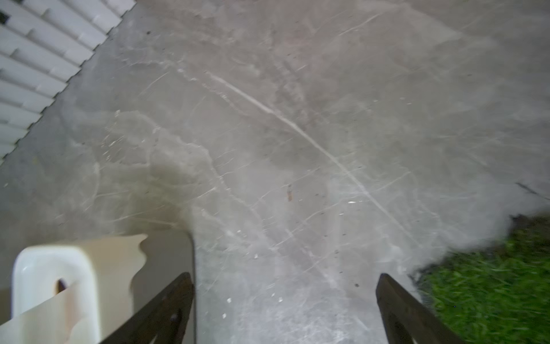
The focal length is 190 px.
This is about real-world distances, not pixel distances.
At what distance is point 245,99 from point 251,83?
23 mm

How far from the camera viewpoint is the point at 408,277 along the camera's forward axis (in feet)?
0.648

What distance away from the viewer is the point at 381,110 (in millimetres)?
227

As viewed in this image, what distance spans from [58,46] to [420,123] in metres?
0.567

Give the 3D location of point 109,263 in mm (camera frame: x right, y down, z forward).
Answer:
(-144, 71, 162)

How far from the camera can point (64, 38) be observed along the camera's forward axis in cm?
32.7

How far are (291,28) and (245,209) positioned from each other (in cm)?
23.9

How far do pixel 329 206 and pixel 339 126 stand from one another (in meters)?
0.091

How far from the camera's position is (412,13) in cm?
23.5

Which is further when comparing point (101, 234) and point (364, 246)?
point (101, 234)

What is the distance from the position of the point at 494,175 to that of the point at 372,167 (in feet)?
0.373

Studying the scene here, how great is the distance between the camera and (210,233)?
0.253 metres

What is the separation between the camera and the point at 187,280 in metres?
0.091

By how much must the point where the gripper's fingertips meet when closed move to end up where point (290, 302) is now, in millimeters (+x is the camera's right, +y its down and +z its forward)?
(10, 88, 126)

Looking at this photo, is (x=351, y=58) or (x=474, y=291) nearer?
(x=474, y=291)

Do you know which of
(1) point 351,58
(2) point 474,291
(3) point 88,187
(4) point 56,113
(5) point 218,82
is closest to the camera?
(2) point 474,291

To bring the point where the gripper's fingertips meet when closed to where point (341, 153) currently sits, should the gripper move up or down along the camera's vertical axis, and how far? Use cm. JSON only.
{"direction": "up", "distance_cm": 7.1}

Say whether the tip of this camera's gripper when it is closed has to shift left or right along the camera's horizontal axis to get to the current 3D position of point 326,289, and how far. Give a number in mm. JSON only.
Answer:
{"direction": "right", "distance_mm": 50}

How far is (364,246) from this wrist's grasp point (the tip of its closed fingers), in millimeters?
150

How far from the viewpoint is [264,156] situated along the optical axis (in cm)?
25.1

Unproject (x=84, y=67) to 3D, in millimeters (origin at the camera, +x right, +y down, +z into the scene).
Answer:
(-360, -179, 353)

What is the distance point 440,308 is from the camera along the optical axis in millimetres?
178

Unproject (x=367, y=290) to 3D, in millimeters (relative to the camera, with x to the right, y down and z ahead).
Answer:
(92, 117, 205)

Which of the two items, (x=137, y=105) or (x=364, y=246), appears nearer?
(x=364, y=246)

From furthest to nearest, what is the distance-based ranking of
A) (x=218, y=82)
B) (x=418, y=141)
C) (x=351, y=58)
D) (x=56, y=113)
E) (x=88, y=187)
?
(x=56, y=113) > (x=88, y=187) > (x=218, y=82) > (x=351, y=58) > (x=418, y=141)

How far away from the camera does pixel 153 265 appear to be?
19.6 centimetres

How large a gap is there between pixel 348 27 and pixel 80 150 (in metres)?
0.455
